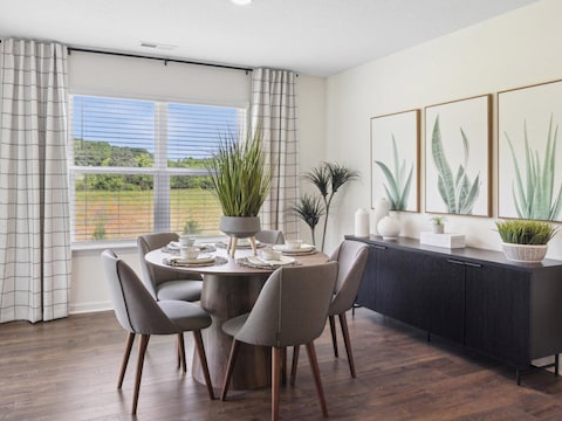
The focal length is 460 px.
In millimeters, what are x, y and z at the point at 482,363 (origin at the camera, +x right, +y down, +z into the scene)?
(1420, 1080, 3368)

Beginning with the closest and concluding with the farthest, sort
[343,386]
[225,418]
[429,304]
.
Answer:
[225,418], [343,386], [429,304]

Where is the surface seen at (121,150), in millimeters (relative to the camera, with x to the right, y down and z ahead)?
(-1596, -602, 4469)

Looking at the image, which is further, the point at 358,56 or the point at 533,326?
the point at 358,56

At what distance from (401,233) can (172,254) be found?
2.43m

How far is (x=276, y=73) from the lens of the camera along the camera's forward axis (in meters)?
5.08

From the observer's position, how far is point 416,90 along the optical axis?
430 cm

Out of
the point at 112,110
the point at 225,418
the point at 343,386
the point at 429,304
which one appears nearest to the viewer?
the point at 225,418

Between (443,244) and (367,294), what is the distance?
0.88 m

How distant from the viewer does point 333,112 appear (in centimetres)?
544

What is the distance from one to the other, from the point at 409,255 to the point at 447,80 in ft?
5.02

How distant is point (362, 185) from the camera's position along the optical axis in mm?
4991

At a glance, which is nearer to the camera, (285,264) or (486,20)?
(285,264)

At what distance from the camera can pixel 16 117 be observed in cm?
390

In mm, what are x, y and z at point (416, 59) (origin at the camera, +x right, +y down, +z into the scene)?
(1225, -1382, 4295)

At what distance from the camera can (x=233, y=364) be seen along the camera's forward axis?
2.58m

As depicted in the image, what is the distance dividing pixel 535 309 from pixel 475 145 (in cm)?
138

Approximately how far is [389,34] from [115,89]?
258cm

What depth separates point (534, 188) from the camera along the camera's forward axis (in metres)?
3.34

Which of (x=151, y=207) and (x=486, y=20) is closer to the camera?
(x=486, y=20)

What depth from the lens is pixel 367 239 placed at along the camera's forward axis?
428 cm

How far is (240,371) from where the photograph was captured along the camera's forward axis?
2780 millimetres

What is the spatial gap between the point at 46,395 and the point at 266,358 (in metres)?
1.32
